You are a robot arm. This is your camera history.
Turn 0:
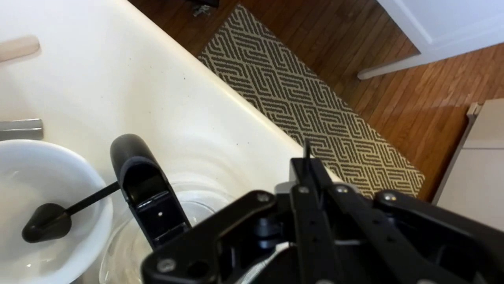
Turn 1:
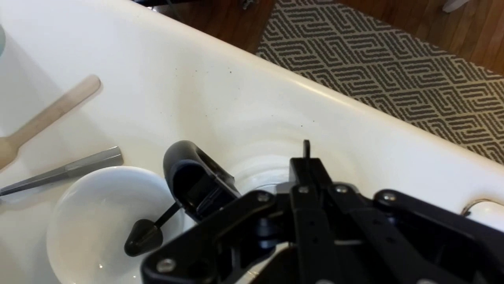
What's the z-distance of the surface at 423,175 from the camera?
32.6 cm
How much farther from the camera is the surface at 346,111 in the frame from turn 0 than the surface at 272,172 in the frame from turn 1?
127.1 cm
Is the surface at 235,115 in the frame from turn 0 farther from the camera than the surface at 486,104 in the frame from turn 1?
No
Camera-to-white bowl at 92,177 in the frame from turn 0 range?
26.4 cm
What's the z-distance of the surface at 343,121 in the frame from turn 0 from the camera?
157.5 cm
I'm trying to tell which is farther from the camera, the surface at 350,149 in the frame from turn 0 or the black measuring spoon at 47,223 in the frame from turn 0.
The surface at 350,149 in the frame from turn 0
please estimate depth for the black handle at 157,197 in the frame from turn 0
18.9 cm
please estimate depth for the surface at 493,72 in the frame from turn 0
204.1 cm
